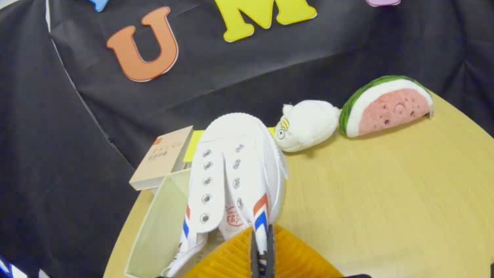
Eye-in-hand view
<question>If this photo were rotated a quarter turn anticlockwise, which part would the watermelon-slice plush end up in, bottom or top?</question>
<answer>Top.</answer>
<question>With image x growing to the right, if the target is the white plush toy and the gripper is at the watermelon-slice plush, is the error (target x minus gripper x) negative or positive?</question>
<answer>Negative.</answer>
